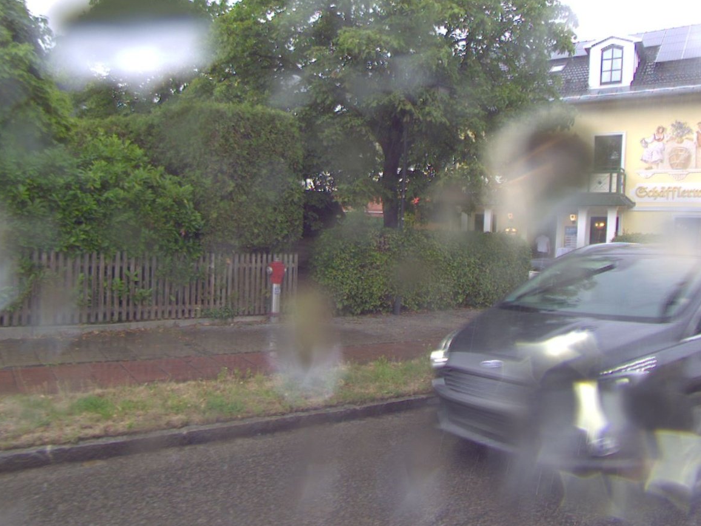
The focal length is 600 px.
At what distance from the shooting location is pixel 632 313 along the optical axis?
460cm

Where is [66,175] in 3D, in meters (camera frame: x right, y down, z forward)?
(-3.80, -1.13, 7.76)

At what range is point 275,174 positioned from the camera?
9.68m

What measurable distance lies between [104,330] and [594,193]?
18.6 metres

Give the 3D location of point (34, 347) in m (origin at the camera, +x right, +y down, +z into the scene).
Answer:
(-4.16, 1.06, 7.65)

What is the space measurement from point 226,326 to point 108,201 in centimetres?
252

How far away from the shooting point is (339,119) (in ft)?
34.0

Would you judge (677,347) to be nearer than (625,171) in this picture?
Yes

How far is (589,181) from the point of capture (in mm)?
21900

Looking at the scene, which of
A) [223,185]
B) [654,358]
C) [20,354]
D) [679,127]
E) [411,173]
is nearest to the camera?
[654,358]

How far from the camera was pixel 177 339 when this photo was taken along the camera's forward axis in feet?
26.3

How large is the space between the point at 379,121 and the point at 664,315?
9.62m

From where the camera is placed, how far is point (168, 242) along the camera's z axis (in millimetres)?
8773

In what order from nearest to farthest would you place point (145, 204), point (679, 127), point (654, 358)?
point (654, 358)
point (145, 204)
point (679, 127)

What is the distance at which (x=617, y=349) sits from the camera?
4192mm

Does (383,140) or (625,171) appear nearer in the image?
(383,140)

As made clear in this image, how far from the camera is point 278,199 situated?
980 centimetres

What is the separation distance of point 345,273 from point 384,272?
1011 millimetres

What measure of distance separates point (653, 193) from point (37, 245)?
21.0 metres

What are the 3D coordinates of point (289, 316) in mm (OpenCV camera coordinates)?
(-1039, 866, 10047)

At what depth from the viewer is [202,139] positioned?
8.76 meters

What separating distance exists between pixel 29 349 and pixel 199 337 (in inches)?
95.4
